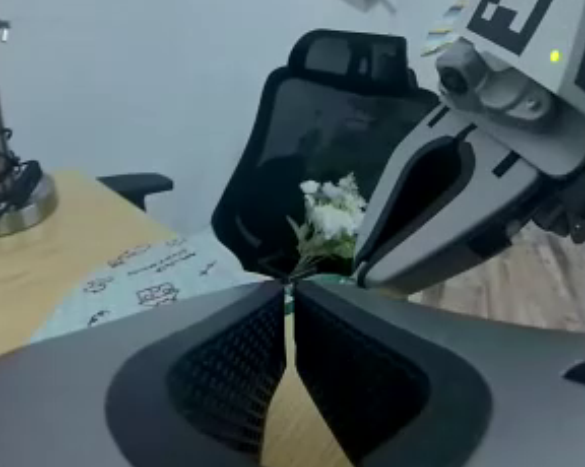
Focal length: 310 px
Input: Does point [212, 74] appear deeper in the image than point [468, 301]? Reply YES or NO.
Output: NO
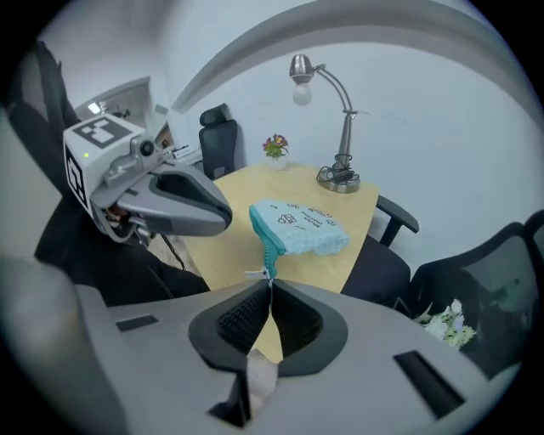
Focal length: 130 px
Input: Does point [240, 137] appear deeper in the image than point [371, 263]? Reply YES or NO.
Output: YES
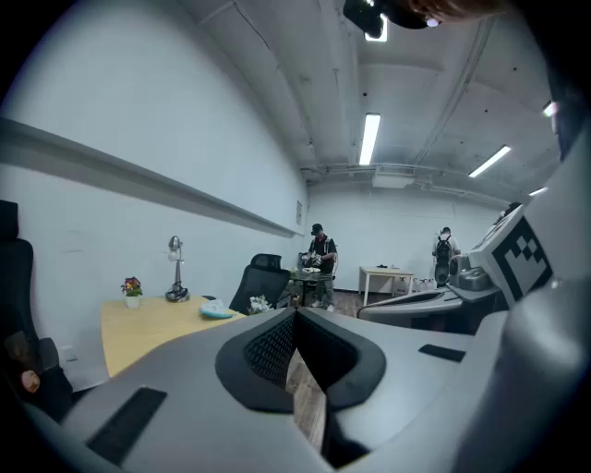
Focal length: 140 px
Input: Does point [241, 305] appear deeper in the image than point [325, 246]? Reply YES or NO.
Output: NO
